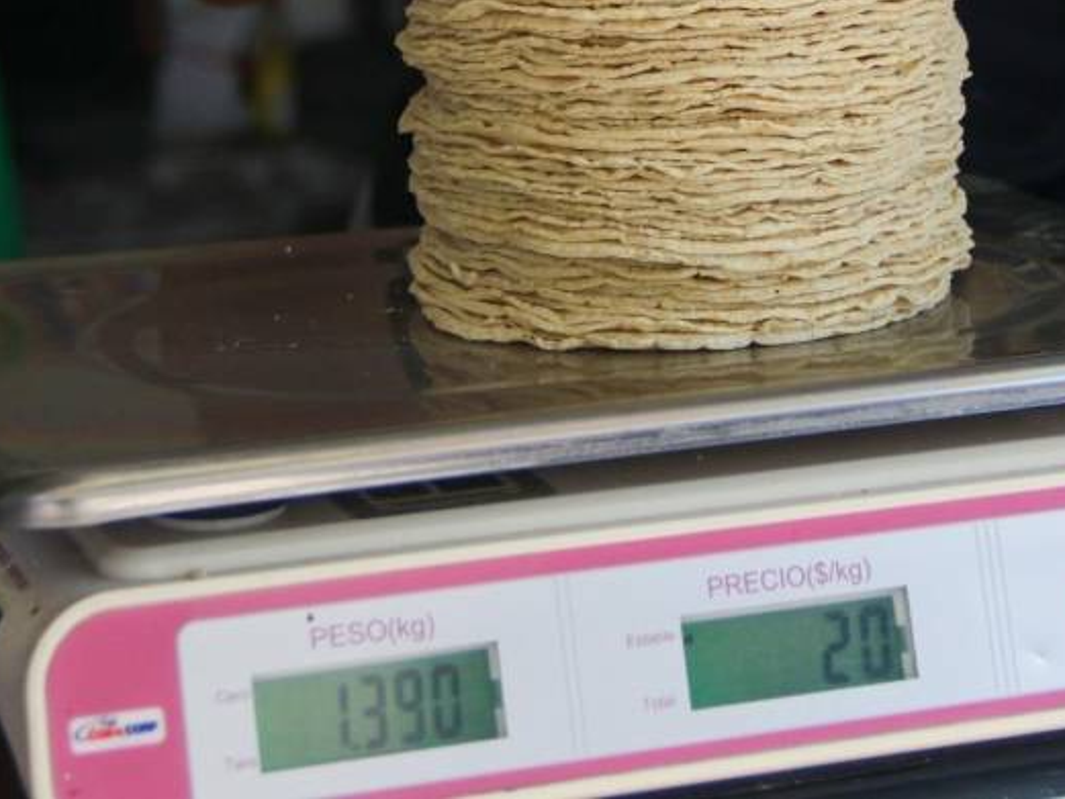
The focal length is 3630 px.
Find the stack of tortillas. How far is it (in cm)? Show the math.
Pixel: (685, 90)
Edges: (407, 111), (963, 74)
Size in pixels = sqrt((963 - 407)^2 + (111 - 74)^2) = 557 px
Actual size: about 15.7 cm
Distance from the camera = focal length * actual size / size in pixels = 3630 * 15.7 / 557 = 102.3 cm
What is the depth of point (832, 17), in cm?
101.5
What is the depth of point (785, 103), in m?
1.011
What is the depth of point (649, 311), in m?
1.021
